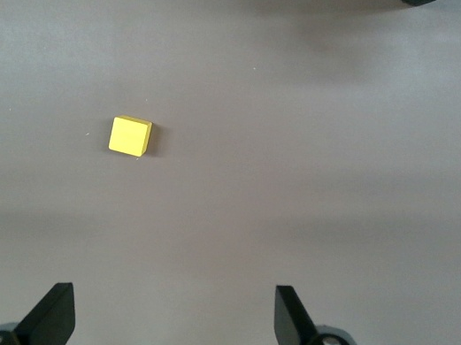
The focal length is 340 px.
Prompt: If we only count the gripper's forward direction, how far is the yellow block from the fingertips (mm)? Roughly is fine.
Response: 350 mm.

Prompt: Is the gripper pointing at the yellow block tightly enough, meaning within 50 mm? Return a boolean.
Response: False

